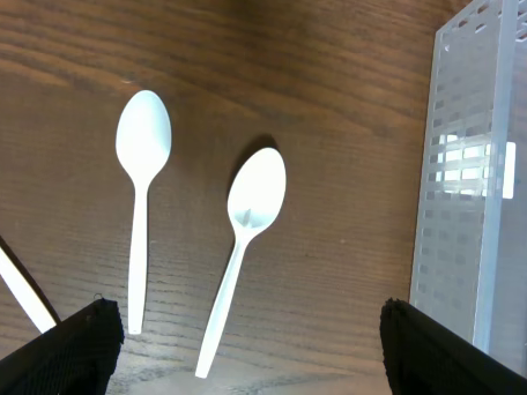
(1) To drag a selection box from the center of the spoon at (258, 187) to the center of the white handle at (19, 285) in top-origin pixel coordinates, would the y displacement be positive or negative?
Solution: positive
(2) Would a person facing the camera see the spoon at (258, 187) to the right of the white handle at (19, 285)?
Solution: no
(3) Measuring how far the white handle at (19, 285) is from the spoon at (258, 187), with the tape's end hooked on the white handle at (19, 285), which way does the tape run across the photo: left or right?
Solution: right
